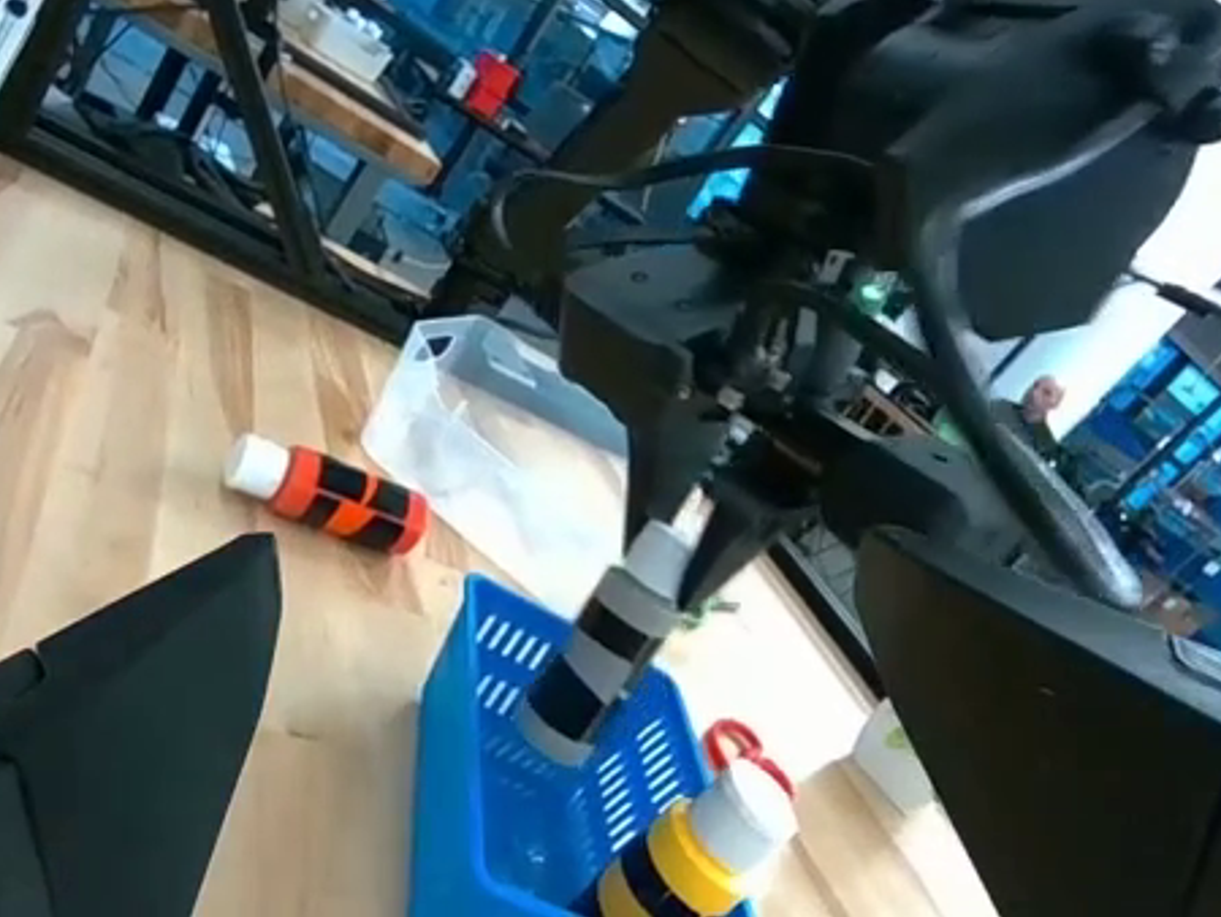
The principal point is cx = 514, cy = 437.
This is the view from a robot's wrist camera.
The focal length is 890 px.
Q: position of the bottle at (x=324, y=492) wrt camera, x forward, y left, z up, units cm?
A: (41.7, 8.7, -3.0)
